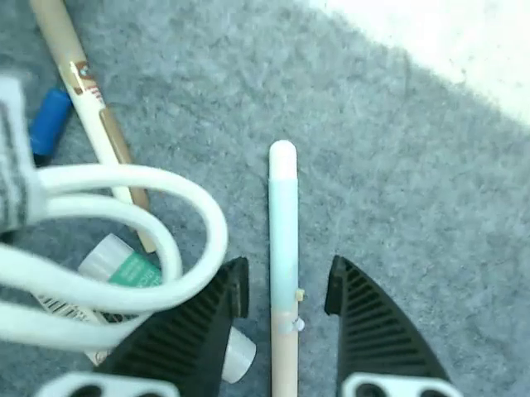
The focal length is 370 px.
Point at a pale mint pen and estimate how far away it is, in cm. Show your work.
Pixel: (282, 207)
Opposite edges: (270, 268), (298, 268)
Size in pixels = 298 - 270 = 28 px
Physical size ≈ 1.2 cm
Distance = focal length * physical size / size in pixels = 370 * 1.2 / 28 = 15.9 cm
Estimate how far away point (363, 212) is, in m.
0.164
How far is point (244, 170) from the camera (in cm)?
15.9
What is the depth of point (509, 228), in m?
0.167
